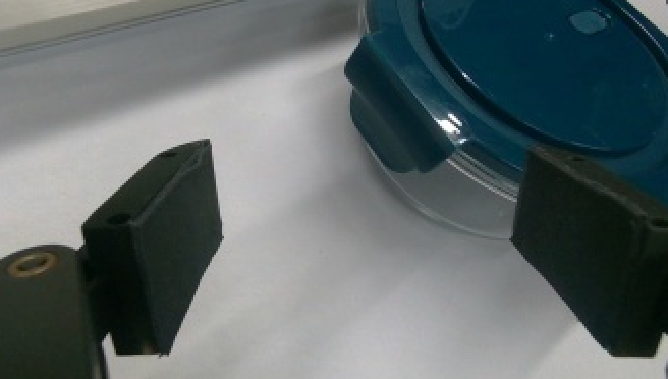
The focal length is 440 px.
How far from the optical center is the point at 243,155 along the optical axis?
193 mm

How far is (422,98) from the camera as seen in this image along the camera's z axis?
0.461 ft

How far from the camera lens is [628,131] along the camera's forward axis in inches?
6.17

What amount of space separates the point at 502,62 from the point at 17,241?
0.180m

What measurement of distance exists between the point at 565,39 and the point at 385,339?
5.46 inches

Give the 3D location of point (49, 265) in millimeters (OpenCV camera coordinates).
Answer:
(-45, 12, 70)

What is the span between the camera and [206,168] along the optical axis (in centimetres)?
10.0

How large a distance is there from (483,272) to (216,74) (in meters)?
0.154

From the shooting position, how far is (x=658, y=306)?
77mm

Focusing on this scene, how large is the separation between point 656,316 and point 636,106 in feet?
0.386

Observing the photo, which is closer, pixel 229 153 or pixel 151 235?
pixel 151 235

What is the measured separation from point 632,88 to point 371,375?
14.9 centimetres

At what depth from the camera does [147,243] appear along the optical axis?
0.074 metres

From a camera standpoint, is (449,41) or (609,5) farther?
(609,5)

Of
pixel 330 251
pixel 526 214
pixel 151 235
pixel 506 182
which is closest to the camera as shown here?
pixel 151 235

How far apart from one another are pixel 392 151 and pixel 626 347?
0.318 ft

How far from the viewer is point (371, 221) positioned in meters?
0.194

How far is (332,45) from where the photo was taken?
9.58 inches

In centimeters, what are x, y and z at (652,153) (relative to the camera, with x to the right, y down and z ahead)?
(11.5, -1.3, 15.7)

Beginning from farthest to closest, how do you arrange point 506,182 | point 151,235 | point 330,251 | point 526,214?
point 330,251 > point 506,182 > point 526,214 > point 151,235

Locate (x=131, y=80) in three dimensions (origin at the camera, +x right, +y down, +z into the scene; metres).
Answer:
(-0.090, -0.049, 0.196)

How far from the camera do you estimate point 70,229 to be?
158mm
